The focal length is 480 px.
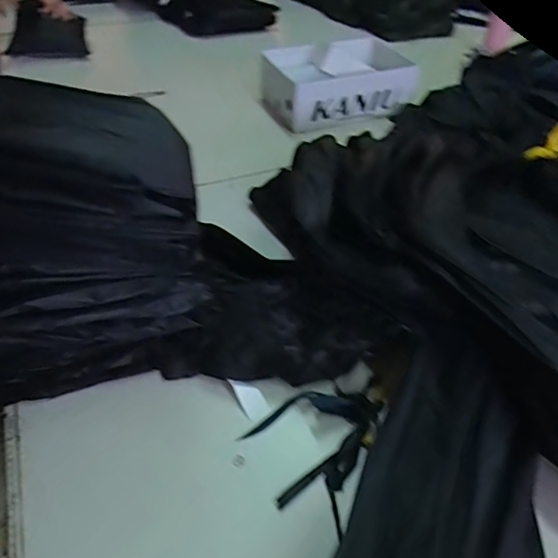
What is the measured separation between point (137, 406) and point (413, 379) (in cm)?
35.2

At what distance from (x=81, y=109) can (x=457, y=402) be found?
1.889 feet

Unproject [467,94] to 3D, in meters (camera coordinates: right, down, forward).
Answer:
(0.484, -0.473, 1.223)

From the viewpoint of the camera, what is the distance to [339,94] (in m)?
1.238

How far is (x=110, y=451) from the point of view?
1.896ft

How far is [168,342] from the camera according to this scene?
2.124 feet

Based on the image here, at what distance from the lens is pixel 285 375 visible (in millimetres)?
633

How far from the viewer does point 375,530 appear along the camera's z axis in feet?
1.449

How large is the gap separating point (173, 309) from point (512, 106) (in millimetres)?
973

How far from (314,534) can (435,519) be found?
0.140 m

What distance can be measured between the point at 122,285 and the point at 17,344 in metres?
0.137

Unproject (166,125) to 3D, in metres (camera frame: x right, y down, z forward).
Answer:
(-0.158, -0.215, 0.669)

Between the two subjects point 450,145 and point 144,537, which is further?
point 450,145

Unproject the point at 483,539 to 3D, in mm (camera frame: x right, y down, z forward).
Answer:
(179, 227, 416)

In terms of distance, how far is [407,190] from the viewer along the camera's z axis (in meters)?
0.676

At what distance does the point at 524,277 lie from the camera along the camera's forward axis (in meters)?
0.594

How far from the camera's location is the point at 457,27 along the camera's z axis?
200.8 centimetres

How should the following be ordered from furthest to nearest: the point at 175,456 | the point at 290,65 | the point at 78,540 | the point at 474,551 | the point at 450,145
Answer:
the point at 290,65
the point at 450,145
the point at 175,456
the point at 78,540
the point at 474,551

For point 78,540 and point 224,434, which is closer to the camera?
point 78,540

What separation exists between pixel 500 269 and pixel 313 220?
9.65 inches

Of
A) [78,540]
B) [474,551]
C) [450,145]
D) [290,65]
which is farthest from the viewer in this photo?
[290,65]

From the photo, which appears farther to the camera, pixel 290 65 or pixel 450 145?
pixel 290 65

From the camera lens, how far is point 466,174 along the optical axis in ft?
2.507
